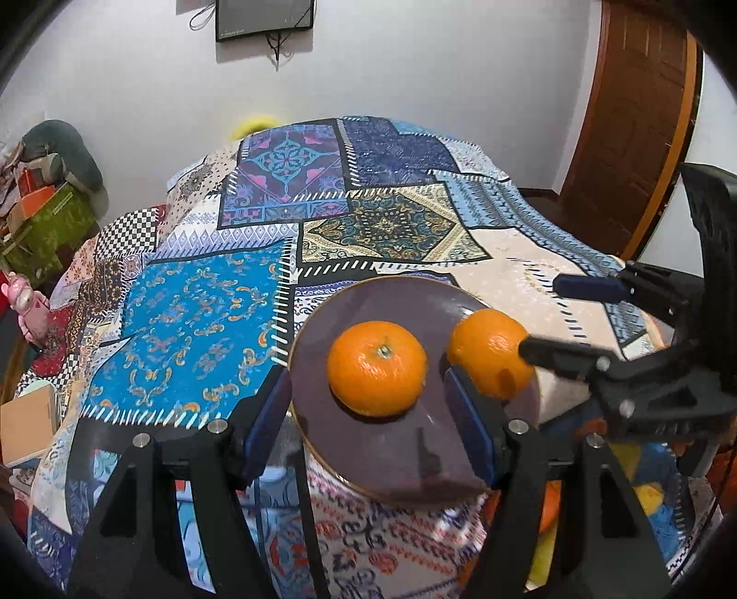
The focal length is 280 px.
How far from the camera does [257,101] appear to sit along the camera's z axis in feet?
3.098

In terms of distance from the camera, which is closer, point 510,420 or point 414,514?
point 510,420

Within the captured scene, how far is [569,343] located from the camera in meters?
0.112

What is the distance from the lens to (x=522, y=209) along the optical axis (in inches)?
17.72

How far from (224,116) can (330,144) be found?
91.1 cm

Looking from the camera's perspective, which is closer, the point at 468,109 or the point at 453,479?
the point at 453,479

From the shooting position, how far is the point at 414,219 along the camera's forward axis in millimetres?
402

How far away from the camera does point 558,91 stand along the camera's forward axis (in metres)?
1.189

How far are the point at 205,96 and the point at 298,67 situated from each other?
42.4cm

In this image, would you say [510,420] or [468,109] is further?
[468,109]

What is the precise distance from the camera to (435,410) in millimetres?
191

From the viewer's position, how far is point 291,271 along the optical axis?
29.4 centimetres

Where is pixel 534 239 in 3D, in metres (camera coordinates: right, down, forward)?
(0.249, -0.089, 0.373)

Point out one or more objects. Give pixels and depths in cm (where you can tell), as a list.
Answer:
- patchwork cloth (184,322): 23.0 cm
- dark purple plate (378,303): 24.1 cm
- brown door (635,115)

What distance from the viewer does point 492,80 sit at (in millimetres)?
1117

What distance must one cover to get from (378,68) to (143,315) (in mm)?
1325

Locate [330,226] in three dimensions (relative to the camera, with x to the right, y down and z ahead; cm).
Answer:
(-5.5, -9.9, 38.2)

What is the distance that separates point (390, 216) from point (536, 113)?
175.8 centimetres
